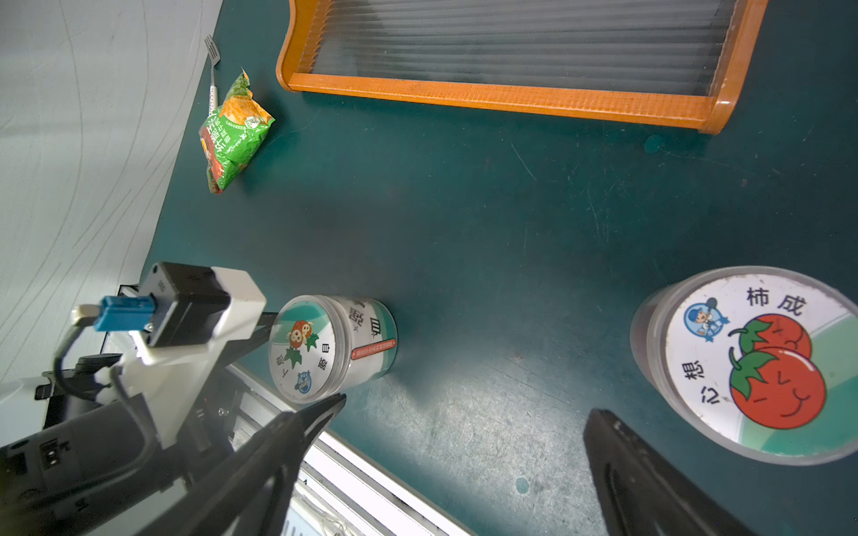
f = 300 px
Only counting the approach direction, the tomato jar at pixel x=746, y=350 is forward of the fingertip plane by 50 mm.
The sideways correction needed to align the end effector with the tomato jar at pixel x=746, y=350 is 147 mm to the right.
